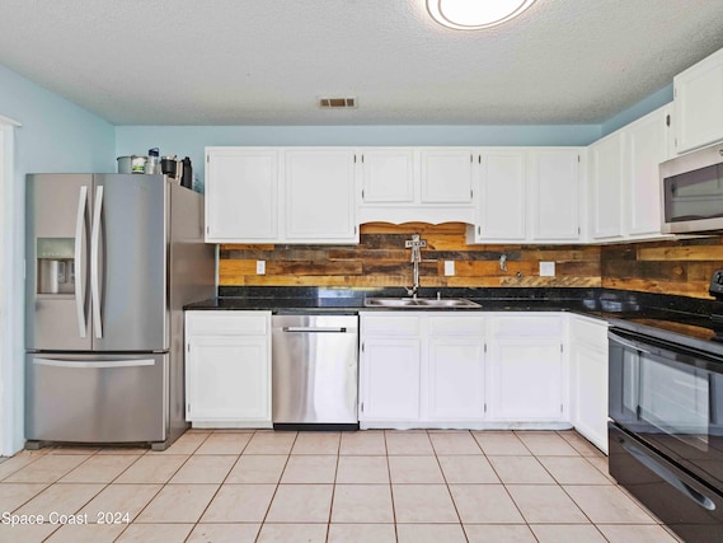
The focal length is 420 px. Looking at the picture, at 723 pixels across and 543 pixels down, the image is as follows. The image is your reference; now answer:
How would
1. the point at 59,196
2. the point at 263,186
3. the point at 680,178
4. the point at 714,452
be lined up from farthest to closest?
the point at 263,186, the point at 59,196, the point at 680,178, the point at 714,452

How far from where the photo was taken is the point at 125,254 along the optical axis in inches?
102

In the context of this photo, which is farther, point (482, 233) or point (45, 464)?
point (482, 233)

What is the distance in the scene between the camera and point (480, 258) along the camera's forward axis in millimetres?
3480

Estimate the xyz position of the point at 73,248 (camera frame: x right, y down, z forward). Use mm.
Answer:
(-1790, -141, 2581)

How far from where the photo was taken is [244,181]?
315 cm

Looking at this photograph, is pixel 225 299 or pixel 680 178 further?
pixel 225 299

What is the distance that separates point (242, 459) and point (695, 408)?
2301 mm

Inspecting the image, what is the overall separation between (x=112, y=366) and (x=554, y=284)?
331cm

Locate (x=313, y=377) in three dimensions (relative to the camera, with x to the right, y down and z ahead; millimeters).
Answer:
(-332, 724, 2869)

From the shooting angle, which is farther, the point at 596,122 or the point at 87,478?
the point at 596,122

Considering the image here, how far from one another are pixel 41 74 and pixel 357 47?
6.47 feet

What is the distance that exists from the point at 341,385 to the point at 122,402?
1383 millimetres

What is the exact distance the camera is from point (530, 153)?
10.3ft

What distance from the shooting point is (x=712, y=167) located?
193 cm

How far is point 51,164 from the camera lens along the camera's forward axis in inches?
111

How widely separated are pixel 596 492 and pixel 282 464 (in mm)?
1697

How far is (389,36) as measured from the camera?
6.90 ft

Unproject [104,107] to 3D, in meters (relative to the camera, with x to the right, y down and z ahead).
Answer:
(-1.90, -1.21, 3.08)

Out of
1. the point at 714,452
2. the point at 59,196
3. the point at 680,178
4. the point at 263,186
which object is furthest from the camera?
the point at 263,186

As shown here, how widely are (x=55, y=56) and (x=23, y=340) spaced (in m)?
1.70

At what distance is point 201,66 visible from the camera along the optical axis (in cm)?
243

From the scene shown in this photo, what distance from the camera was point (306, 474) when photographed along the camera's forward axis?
2.33 meters
